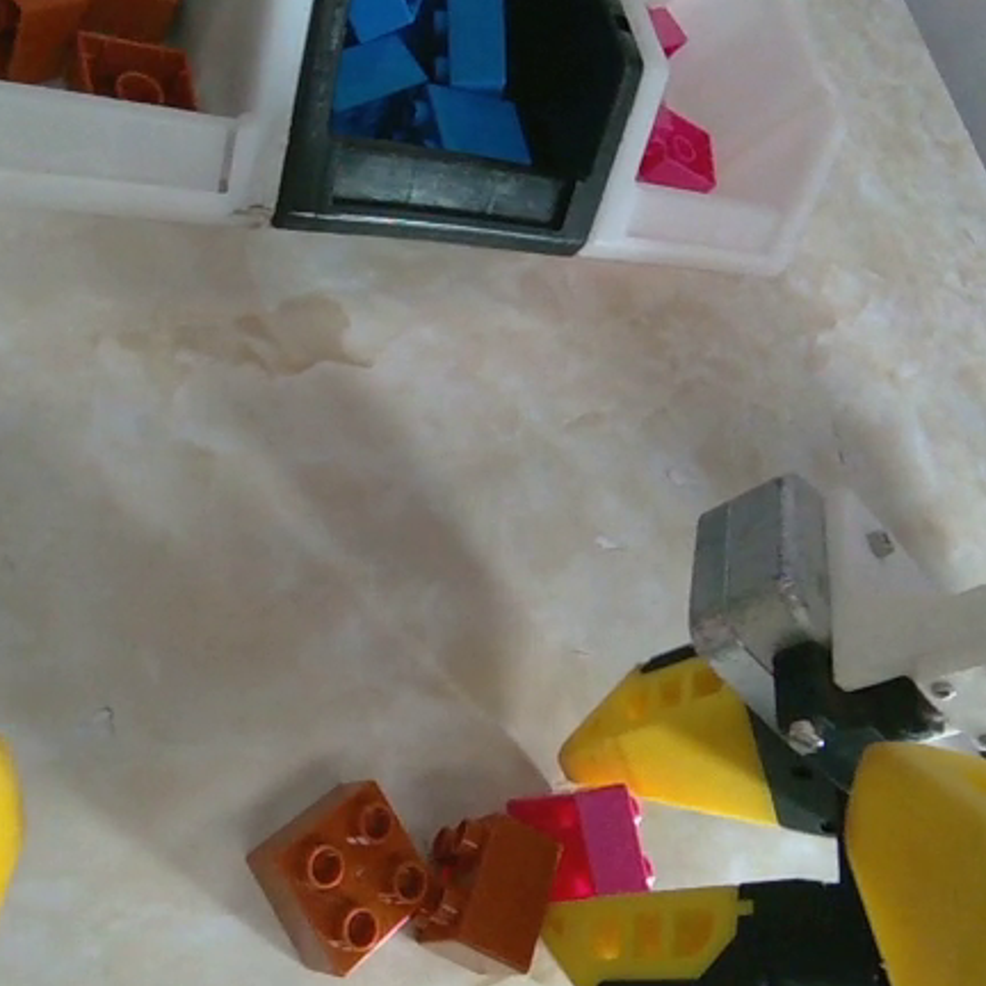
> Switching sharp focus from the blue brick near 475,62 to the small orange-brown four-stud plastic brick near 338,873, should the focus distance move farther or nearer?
Nearer.
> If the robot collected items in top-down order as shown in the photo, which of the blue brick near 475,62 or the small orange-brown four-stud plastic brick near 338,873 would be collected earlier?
The blue brick.
